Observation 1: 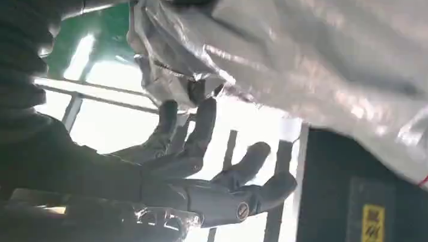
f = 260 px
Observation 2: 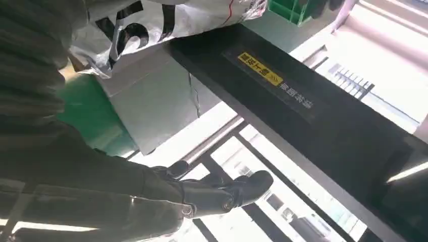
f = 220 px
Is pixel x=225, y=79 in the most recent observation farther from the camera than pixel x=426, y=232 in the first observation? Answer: yes
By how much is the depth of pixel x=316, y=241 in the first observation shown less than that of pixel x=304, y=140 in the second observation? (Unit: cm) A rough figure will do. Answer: 4
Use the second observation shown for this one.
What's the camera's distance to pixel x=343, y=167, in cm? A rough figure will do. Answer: 29
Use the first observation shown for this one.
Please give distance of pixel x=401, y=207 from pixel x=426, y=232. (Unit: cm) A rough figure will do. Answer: 3
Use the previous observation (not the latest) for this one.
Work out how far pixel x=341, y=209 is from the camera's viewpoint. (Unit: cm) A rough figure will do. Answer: 28
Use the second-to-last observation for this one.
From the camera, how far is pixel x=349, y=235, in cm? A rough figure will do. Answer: 27
